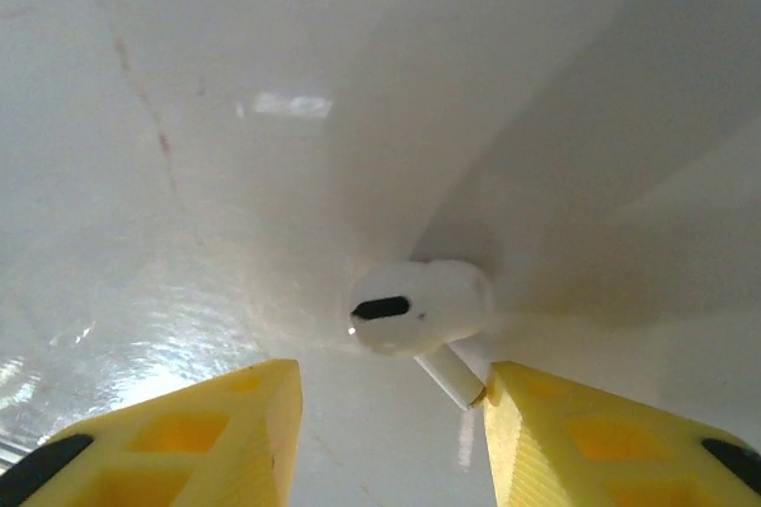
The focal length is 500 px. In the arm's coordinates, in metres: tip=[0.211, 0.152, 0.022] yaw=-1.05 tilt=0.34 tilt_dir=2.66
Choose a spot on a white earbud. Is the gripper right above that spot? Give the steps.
White earbud: at (412, 306)
Going straight down, the gripper lands at: (406, 346)
Offset right in the image: about 0.004 m
Offset up in the image: about 0.027 m
Image right, in the arm's axes = (cos(yaw), sin(yaw)) = (cos(-1.05), sin(-1.05)) = (0.498, -0.867)
Image up, in the arm's axes = (-sin(yaw), cos(yaw)) = (0.867, 0.498)
Move = offset right * image right + offset up * image up = 0.004 * (0.498, -0.867) + 0.027 * (0.867, 0.498) = (0.025, 0.010) m
Goal = tip + move = (0.211, 0.152) + (0.025, 0.010) = (0.236, 0.162) m
Length of the move = sqrt(0.025^2 + 0.010^2) = 0.027 m
Lined up (within 0.02 m)? 0.027 >= 0.02, so no
